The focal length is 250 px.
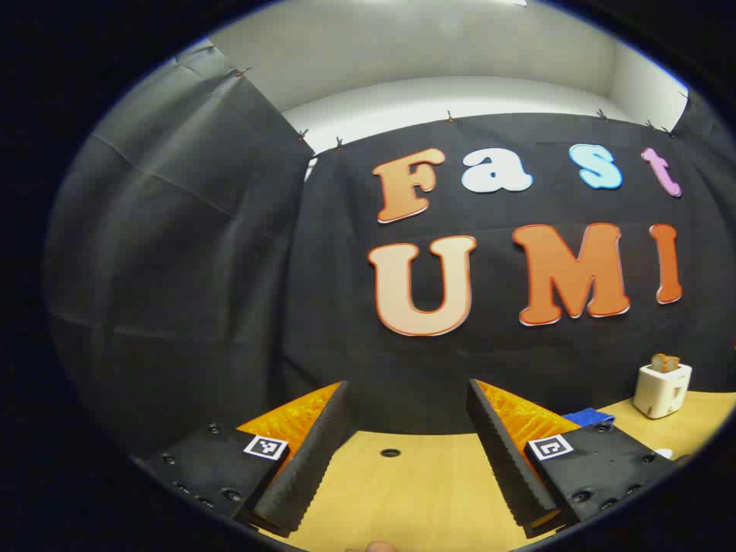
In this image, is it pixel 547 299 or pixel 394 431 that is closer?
pixel 547 299

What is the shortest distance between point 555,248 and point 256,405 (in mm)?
1003

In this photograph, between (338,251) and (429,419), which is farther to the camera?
(338,251)

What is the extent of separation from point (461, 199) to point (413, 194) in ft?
0.544

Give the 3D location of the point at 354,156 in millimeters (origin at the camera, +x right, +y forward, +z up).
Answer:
(-79, 978, 601)

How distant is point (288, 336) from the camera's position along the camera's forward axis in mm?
757

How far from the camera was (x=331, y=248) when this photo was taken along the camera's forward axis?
838mm

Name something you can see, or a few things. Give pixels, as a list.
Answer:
- toaster (662, 389)

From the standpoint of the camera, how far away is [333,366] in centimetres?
72.7

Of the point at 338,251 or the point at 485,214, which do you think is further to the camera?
the point at 338,251

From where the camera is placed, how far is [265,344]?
636 mm

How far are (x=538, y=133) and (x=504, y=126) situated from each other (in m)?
0.146

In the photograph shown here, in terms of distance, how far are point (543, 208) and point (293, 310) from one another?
0.896 meters

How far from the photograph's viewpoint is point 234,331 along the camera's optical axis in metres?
0.561

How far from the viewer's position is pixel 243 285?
2.045ft

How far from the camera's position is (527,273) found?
1.950 ft

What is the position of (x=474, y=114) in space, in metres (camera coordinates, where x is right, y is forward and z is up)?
(0.475, 0.872, 0.913)

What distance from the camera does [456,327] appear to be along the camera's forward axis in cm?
64.4
